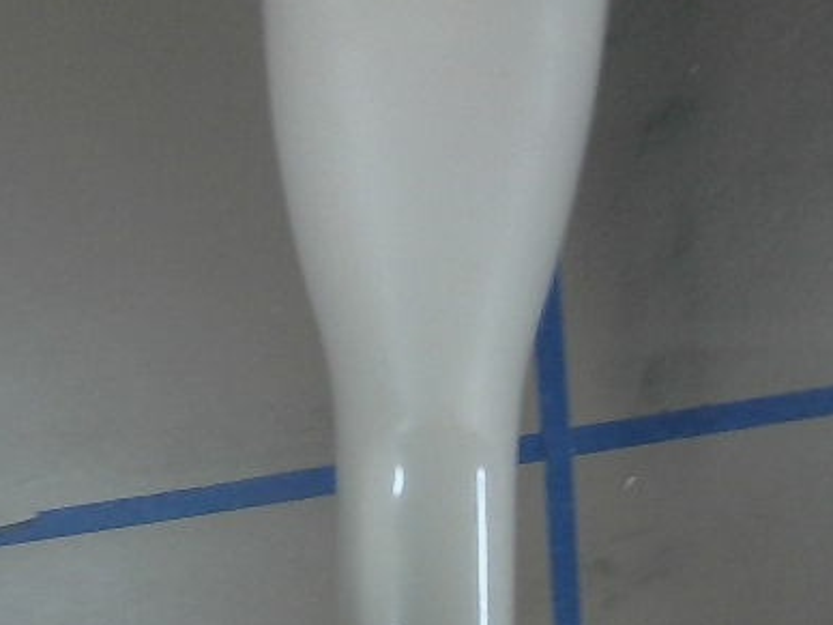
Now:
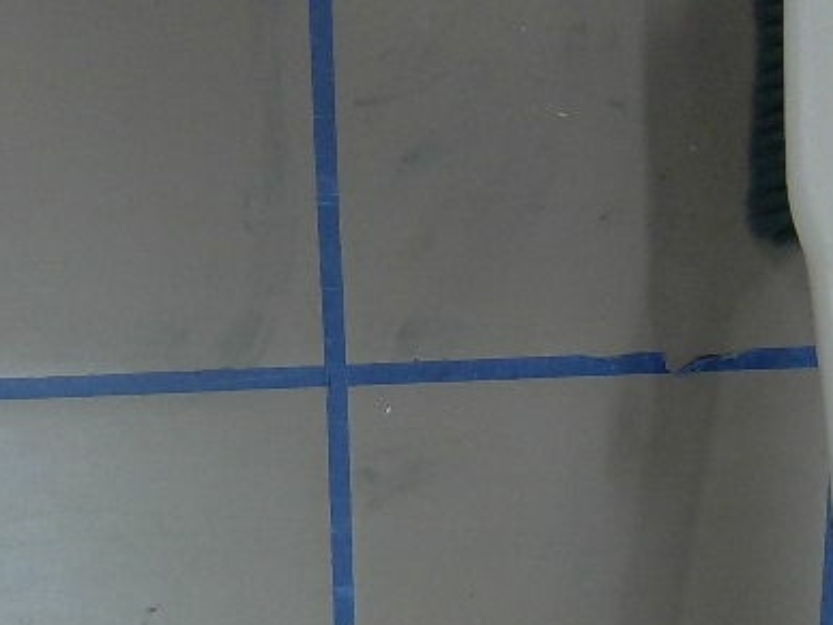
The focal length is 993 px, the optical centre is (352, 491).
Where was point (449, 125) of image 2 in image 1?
[707, 72]
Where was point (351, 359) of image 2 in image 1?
[576, 420]
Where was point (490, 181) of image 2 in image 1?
[766, 149]
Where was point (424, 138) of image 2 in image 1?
[670, 96]
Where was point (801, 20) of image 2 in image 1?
out of view
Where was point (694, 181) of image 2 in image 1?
out of view
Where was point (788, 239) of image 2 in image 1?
out of view
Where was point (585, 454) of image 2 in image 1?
out of view
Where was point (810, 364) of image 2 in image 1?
out of view
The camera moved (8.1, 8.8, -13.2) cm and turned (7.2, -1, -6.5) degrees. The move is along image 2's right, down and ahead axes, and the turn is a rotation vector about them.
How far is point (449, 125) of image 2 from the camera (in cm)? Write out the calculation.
Match in image 1: (707, 72)
Lens distortion: small
Corrected for the turn = (707, 72) rotated by (-7.2, 1, 6.5) degrees = (749, 251)
Parallax in x = 749 - 449 = 300 px
Pixels from centre = 749 - 352 = 397 px
Depth = (focal length * move right - pixels from centre * move ahead) / parallax = (993 * 8.1 - 397 * (-13.2)) / 300 = (8043.3 - (-5240.4)) / 300 = 13283.7 / 300 = 44.3 cm
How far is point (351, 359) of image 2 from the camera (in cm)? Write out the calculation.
Match in image 1: (576, 420)
Lens distortion: small
Corrected for the turn = (576, 420) rotated by (-7.2, 1, 6.5) degrees = (594, 572)
Parallax in x = 594 - 351 = 243 px
Pixels from centre = 594 - 352 = 242 px
Depth = (focal length * move right - pixels from centre * move ahead) / parallax = (993 * 8.1 - 242 * (-13.2)) / 243 = (8043.3 - (-3194.4)) / 243 = 11237.7 / 243 = 46.2 cm
